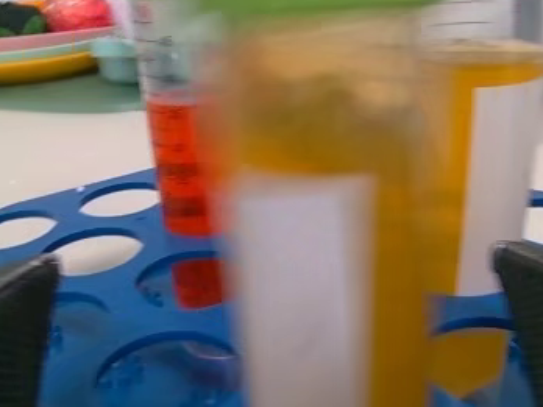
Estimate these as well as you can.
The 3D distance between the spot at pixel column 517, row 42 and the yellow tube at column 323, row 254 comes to 3 in.
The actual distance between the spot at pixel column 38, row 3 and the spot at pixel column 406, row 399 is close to 27 in.
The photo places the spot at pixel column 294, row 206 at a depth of 3 in.
